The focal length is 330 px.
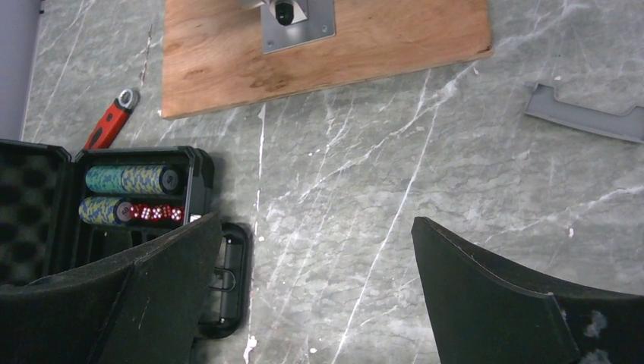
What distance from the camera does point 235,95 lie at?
1.450 ft

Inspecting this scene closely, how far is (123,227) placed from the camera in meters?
0.456

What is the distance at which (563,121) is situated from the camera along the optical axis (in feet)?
1.026

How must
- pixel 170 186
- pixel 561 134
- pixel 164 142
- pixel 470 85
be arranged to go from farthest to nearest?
pixel 164 142 → pixel 170 186 → pixel 470 85 → pixel 561 134

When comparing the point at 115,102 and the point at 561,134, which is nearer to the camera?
the point at 561,134

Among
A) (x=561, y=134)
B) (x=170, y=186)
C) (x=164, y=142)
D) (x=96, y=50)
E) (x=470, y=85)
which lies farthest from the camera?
(x=96, y=50)

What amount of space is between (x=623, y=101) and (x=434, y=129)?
0.171 meters

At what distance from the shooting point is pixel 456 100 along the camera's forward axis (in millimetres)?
357

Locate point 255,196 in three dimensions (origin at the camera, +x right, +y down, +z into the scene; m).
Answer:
(-0.093, 0.021, 0.423)

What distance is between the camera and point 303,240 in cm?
39.3

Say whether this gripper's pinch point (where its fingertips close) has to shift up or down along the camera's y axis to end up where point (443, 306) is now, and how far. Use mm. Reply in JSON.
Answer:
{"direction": "down", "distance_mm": 23}

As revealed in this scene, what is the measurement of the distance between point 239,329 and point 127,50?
47.6 centimetres

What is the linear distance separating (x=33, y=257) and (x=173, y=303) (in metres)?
0.503

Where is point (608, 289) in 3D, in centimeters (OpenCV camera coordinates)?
(25.2, 9.8, 29.2)

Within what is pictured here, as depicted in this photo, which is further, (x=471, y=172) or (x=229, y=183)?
(x=229, y=183)

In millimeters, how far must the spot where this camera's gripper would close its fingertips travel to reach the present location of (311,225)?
246

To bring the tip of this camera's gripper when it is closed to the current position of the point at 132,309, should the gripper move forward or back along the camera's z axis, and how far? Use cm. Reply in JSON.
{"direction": "back", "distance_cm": 6.7}

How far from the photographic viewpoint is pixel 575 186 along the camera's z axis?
311 millimetres

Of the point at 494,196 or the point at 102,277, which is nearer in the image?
the point at 102,277

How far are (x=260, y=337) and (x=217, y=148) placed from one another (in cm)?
25.0

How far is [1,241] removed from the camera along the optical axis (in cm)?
43.2

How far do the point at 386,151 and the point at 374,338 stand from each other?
0.673 ft

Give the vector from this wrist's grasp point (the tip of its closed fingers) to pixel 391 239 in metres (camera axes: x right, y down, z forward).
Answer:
(0.075, 0.046, 0.211)

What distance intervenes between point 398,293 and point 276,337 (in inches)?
6.09

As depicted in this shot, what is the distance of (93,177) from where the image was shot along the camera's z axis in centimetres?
45.8

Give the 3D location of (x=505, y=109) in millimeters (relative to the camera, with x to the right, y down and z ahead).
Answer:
(184, -74, 340)

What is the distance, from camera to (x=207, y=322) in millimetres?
396
